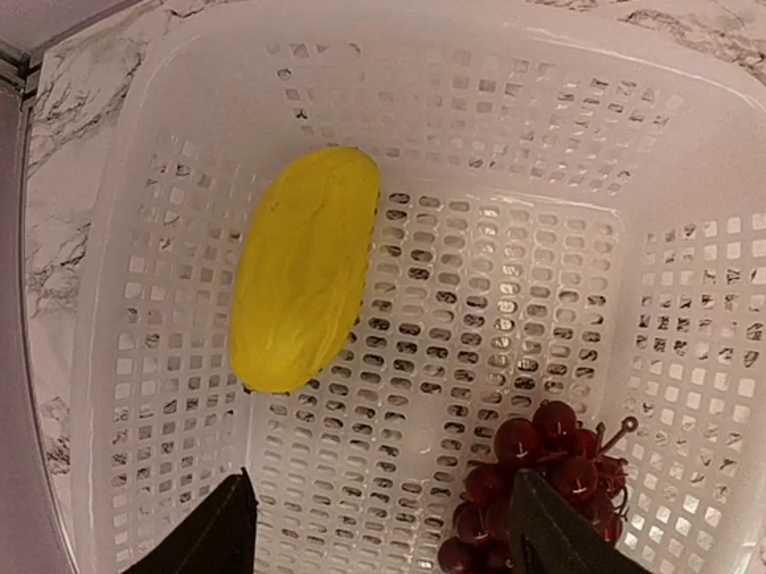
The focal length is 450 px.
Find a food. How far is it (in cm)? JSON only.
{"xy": [303, 259], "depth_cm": 18.6}
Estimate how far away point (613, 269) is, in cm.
21.6
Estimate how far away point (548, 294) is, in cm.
22.0
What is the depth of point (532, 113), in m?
0.167
